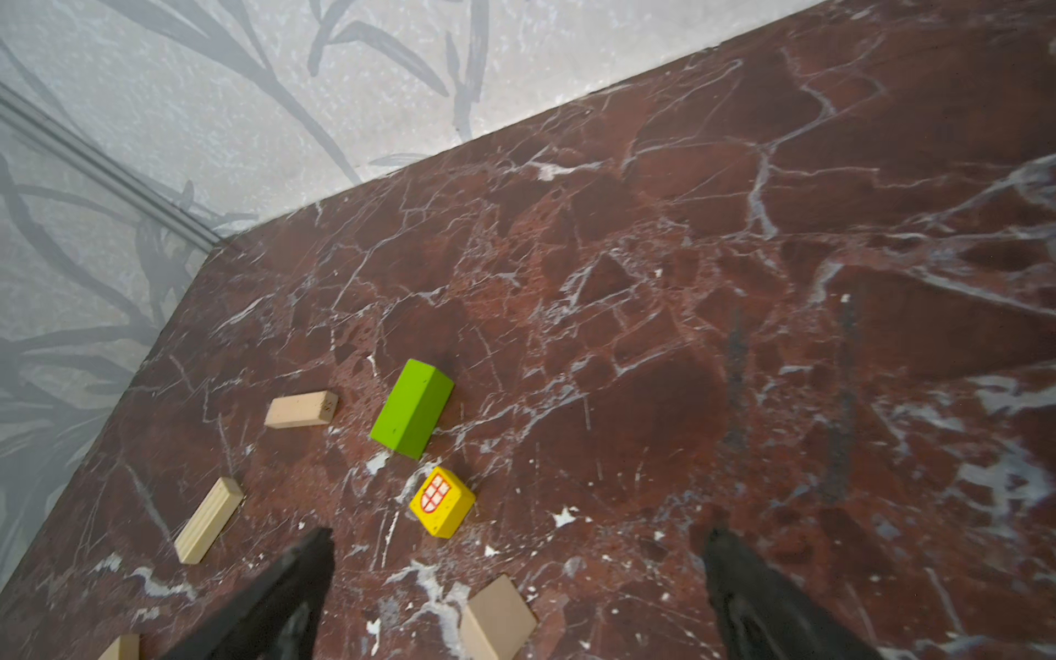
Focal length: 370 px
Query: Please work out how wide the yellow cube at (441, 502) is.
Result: 3.3 cm
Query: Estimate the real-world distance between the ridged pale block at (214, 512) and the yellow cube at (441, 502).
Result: 24.5 cm
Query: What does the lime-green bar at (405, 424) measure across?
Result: 3.9 cm
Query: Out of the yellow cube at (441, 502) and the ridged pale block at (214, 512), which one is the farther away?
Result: the ridged pale block
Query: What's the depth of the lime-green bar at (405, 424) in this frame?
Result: 26.4 cm
